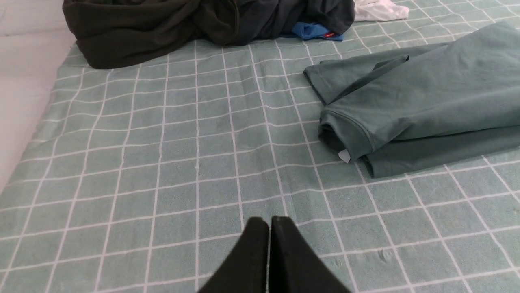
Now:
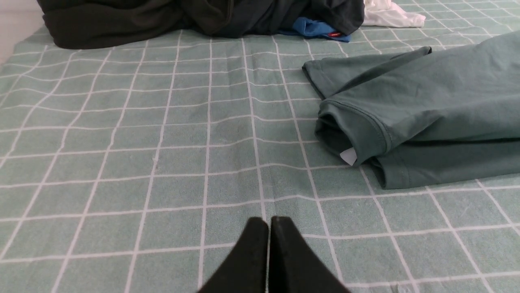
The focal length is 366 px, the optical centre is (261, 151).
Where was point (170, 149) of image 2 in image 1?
[207, 158]
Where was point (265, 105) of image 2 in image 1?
[276, 111]
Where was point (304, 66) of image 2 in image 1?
[305, 71]
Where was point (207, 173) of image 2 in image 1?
[238, 176]
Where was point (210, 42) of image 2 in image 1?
[222, 52]
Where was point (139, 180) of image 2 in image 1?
[188, 185]
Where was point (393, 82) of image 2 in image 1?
[377, 89]
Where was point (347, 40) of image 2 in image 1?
[340, 39]
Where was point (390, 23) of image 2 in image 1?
[378, 18]
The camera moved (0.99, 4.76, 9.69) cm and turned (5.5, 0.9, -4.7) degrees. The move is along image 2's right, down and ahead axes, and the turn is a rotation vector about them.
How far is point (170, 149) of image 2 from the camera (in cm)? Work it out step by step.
In image 1: (207, 158)
Lens distortion: small
With the camera's turn undone = (207, 158) rotated by (-5.5, -0.9, 4.7) degrees = (199, 189)
Parallax in y = 189 − 149 = 40 px
Pixels from centre = 189 − 151 = 38 px
Depth = (focal length × move down − pixels from centre × move ahead) ÷ parallax = (366 × 4.76 − 38 × 9.69) ÷ 40 = (1742.16 − 368.22) ÷ 40 = 1373.94 ÷ 40 = 34.3 cm
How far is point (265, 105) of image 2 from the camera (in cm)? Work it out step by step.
In image 1: (276, 111)
Lens distortion: small
With the camera's turn undone = (276, 111) rotated by (-5.5, -0.9, 4.7) degrees = (272, 147)
Parallax in y = 147 − 105 = 42 px
Pixels from centre = 147 − 151 = -4 px
Depth = (focal length × move down − pixels from centre × move ahead) ÷ parallax = (366 × 4.76 − (-4) × 9.69) ÷ 42 = (1742.16 − (-38.76)) ÷ 42 = 1780.92 ÷ 42 = 42.4 cm
